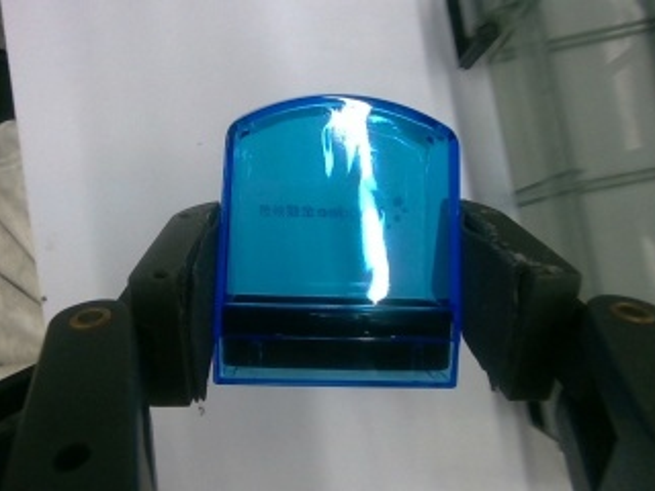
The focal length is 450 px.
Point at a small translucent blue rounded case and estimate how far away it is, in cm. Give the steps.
Location: (338, 316)
Edges: (220, 241), (457, 241)
Size in pixels = 457 − 220 = 237 px
True size ≈ 4.8 cm
Depth = focal length × true size / size in pixels = 450 × 4.8 / 237 = 9.1 cm
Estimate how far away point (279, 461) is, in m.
0.15
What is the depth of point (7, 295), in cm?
26.7
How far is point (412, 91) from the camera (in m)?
0.15
